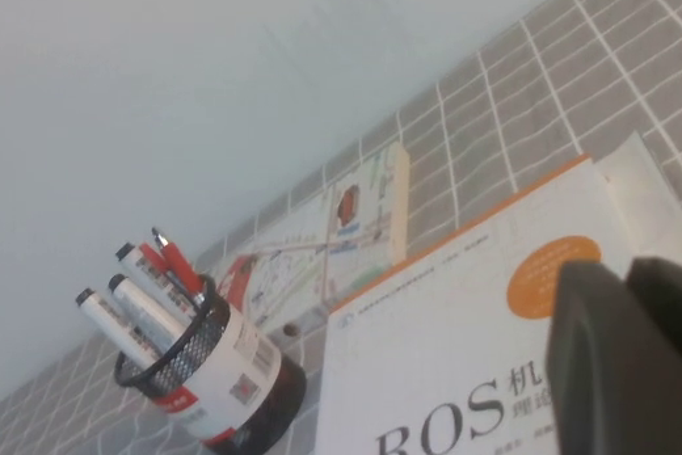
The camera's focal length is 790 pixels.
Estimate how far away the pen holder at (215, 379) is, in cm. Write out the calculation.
True size ≈ 9.6 cm
Edges: (176, 342), (276, 439)
Apparent size = √((276 - 176)² + (439 - 342)²) = 139 px
Depth = focal length × true size / apparent size = 790 × 9.6 / 139 = 54.6 cm
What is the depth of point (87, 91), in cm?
83.5
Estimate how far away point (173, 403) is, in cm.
51.9
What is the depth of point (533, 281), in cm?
39.2
